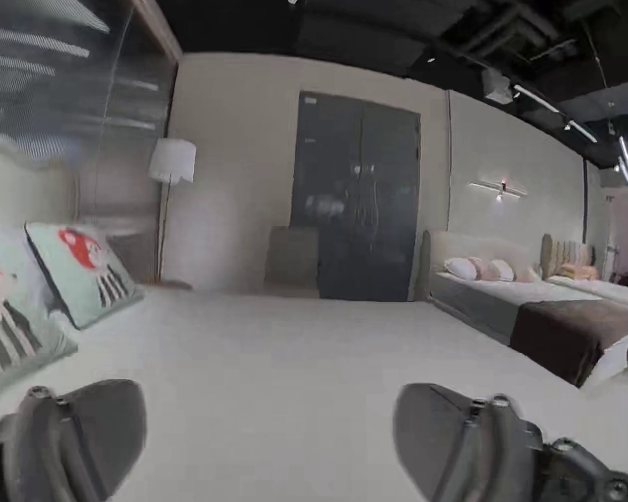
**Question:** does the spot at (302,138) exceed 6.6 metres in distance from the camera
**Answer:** No.

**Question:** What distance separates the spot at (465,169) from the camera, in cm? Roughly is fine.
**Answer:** About 318 centimetres.

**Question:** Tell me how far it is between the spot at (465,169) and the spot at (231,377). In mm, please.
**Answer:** About 3585 millimetres.

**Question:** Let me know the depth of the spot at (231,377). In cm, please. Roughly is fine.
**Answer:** About 59 centimetres.

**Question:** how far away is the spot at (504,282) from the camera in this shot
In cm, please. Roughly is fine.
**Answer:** About 260 centimetres.

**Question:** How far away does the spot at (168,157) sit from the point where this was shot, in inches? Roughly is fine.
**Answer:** About 73 inches.

